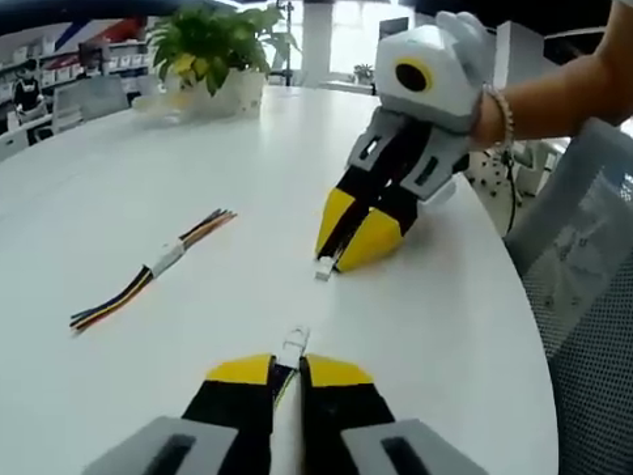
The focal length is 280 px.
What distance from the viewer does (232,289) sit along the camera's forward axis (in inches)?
6.35

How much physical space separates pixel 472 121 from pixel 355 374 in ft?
0.570

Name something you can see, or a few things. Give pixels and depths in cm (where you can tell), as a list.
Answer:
- round white table (73, 216): 20.3 cm
- green potted plant (220, 46): 49.4 cm
- grey mesh chair (621, 296)
- white connector (157, 258): 16.3 cm

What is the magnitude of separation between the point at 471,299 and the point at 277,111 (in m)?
0.696

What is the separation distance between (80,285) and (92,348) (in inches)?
2.34

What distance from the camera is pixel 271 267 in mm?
182

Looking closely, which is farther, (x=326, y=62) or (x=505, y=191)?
(x=326, y=62)

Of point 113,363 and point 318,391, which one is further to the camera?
point 113,363

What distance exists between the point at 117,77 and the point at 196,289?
272.1 centimetres

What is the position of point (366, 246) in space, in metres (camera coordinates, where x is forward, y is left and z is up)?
(0.176, -0.032, -0.006)

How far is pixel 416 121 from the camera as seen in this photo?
19.1 cm

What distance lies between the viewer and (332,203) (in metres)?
0.194

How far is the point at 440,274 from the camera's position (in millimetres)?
191

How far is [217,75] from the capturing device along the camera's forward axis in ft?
1.689

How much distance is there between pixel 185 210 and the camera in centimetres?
23.2

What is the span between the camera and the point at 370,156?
197mm

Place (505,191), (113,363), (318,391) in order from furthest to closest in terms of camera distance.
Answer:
(505,191) → (113,363) → (318,391)

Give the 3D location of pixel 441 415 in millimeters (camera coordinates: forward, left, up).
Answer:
(102, -61, -85)
